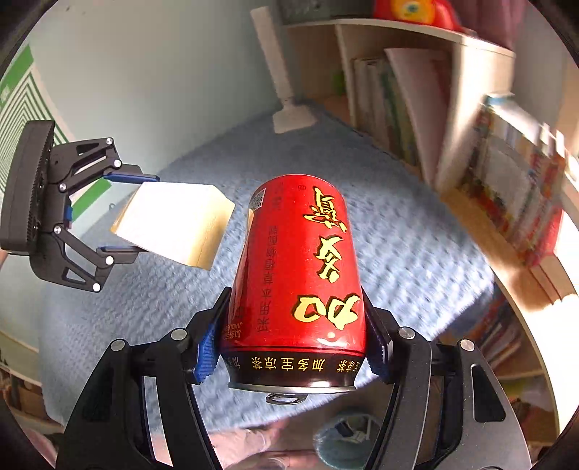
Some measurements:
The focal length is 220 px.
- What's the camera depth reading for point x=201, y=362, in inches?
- 2.5 in
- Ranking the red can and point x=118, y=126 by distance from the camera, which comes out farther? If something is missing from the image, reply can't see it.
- Point x=118, y=126
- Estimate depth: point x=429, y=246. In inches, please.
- 11.2 in
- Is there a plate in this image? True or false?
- False
